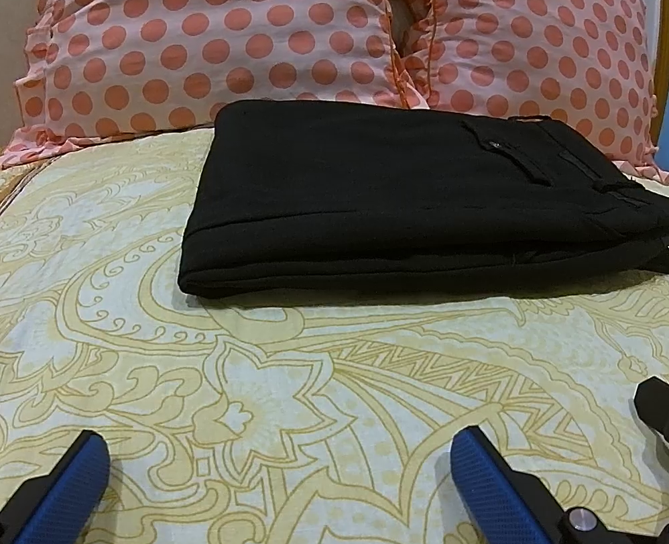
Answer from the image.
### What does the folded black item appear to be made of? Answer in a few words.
Woven fabric

### depth of the surface at (375, 446)
Measure in m. Roughly is fine.
0.12 m

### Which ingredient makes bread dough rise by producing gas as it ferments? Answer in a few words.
Yeast

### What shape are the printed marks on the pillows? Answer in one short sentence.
The printed marks on the pillows are round.

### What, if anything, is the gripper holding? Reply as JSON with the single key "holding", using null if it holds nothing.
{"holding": null}

